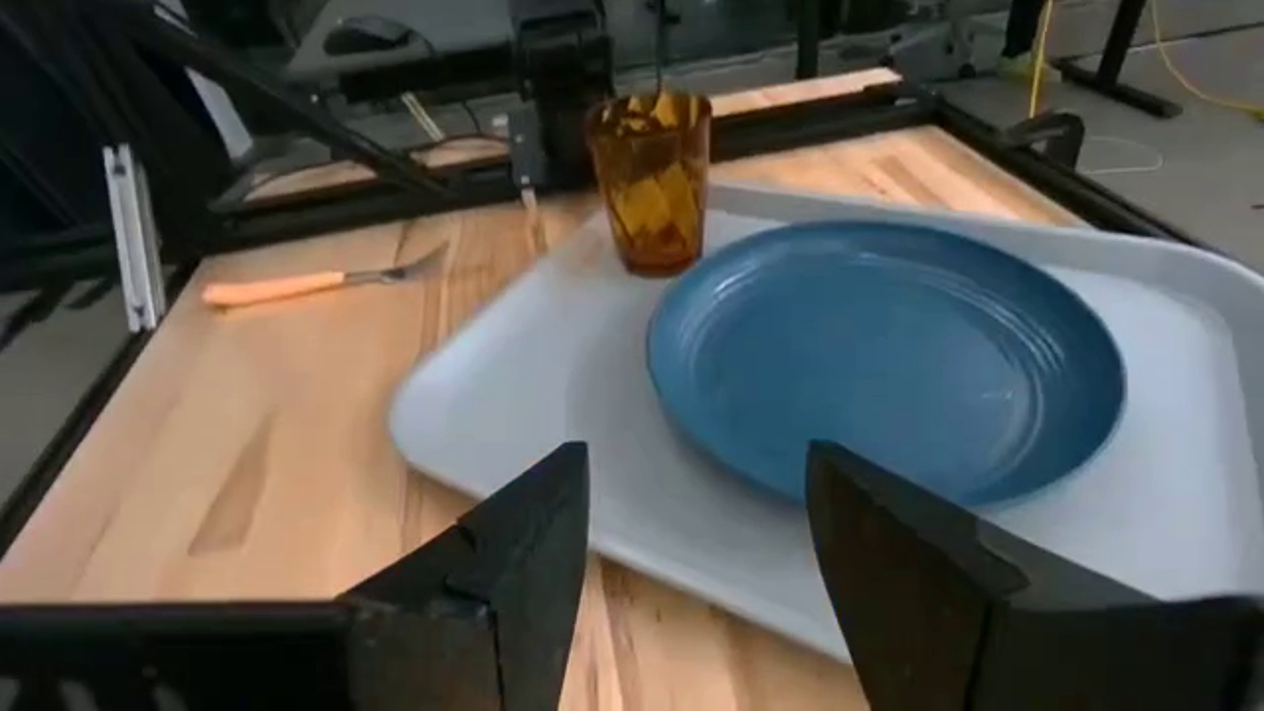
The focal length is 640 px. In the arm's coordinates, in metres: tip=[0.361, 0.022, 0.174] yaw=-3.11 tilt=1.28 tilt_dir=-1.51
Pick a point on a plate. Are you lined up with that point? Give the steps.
Plate: pixel (891, 356)
Where the gripper would land, going straight down: below the image
Gap right in the image ≈ 0.118 m
Gap up in the image ≈ 0.225 m
Image right, in the arm's axes = (cos(yaw), sin(yaw)) = (cos(-3.11), sin(-3.11)) = (-1.000, -0.032)
Image up, in the arm's axes = (-sin(yaw), cos(yaw)) = (0.032, -1.000)
Move = gap right × image right + gap up × image up = 0.118 × (-1.000, -0.032) + 0.225 × (0.032, -1.000) = (-0.111, -0.229) m
New position = tip + move = (0.361, 0.022) + (-0.111, -0.229) = (0.250, -0.207) m
Distance to move = √((-0.111)² + (-0.229)²) = 0.254 m
Lined up (within 0.02 m)? 0.254 ≥ 0.02, so no
